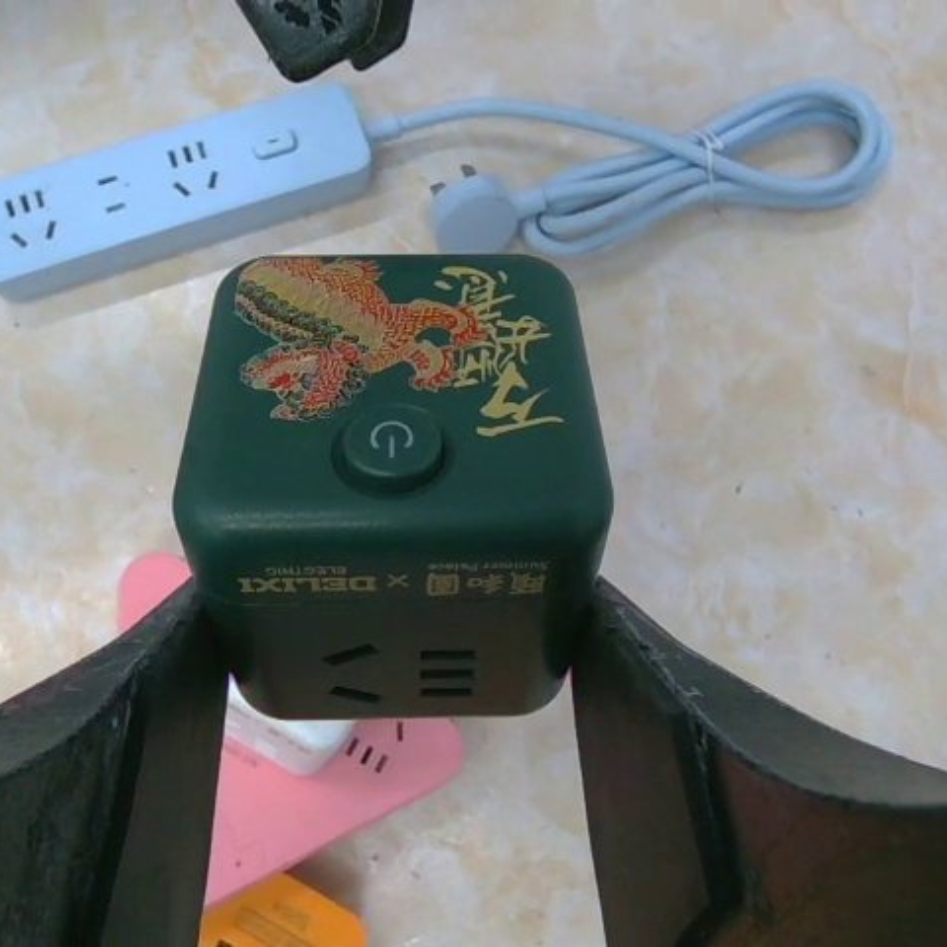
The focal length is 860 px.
The estimated width of the dark green cube socket seen at [391, 488] is 5 cm.
As for the plug seen at [474, 206] and the dark green cube socket seen at [391, 488], the farther away is the plug.
